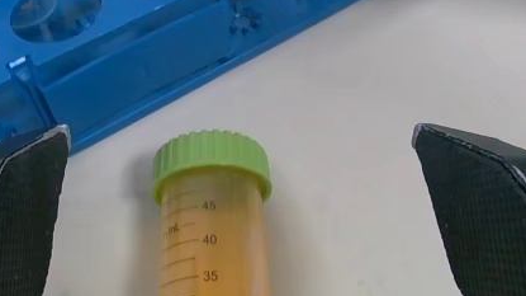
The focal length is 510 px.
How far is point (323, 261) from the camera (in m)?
0.15
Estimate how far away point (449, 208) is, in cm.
8.9
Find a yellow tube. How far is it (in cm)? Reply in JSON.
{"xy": [214, 292], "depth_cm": 11.8}
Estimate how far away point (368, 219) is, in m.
0.15
